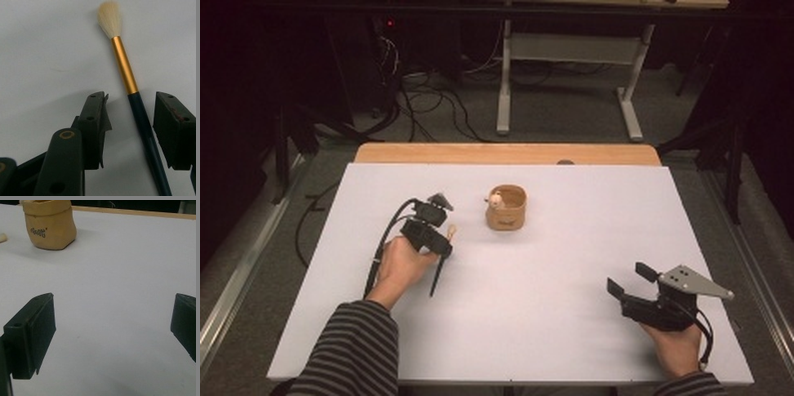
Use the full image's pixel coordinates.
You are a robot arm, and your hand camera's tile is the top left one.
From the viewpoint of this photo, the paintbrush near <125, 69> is 0.107 m away.
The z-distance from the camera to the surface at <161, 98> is 0.085 m.
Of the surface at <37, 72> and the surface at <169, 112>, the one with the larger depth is the surface at <37, 72>.
